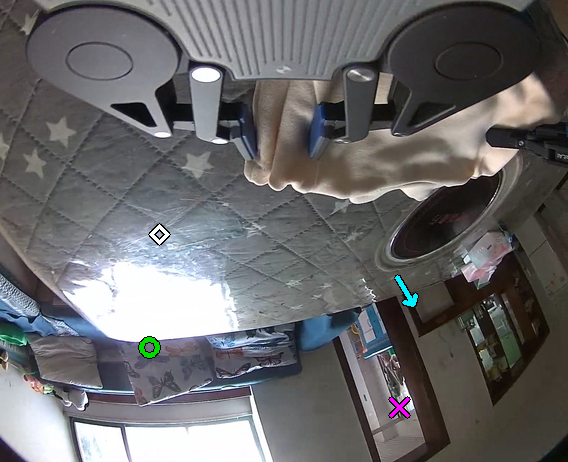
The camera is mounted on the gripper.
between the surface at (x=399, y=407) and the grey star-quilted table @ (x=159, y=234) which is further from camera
the surface at (x=399, y=407)

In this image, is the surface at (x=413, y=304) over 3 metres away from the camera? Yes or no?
no

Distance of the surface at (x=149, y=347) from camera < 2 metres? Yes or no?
yes

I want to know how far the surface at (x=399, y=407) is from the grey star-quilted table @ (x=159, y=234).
roughly 4.495 metres

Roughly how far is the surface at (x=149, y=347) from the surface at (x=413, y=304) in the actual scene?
roughly 2.473 metres

